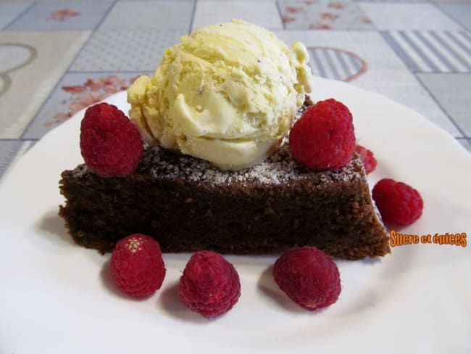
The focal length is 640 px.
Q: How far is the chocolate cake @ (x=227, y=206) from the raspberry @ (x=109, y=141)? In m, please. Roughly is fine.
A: 0.05 metres.
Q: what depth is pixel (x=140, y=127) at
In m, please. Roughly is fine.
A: 0.22 metres.
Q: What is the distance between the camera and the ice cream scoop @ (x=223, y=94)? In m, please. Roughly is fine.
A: 0.21 metres.
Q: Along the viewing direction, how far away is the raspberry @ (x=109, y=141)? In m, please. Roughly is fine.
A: 0.21 metres.
